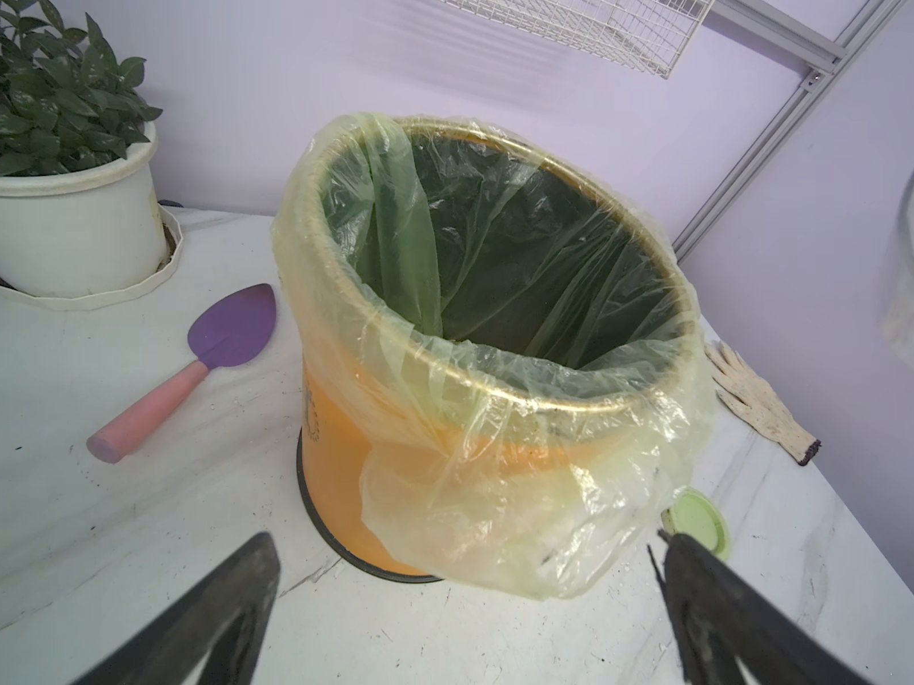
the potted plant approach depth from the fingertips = 25.0 cm
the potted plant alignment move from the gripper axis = left: 31.3 cm, up: 8.7 cm
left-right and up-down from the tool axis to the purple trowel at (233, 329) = left: 25.7 cm, down: 8.8 cm
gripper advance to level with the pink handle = 17.3 cm
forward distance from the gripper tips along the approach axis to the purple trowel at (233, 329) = 30.3 cm
